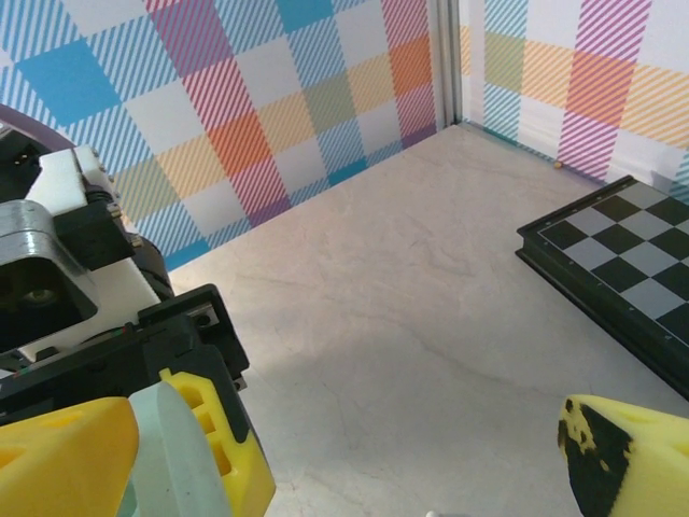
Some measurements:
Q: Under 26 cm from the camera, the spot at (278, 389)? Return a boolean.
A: False
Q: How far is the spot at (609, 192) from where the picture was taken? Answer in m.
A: 0.54 m
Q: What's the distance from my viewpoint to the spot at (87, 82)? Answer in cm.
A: 56 cm
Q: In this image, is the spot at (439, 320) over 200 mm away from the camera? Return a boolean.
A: True
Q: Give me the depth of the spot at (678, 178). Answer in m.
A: 0.53 m
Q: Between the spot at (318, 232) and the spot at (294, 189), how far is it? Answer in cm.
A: 16 cm
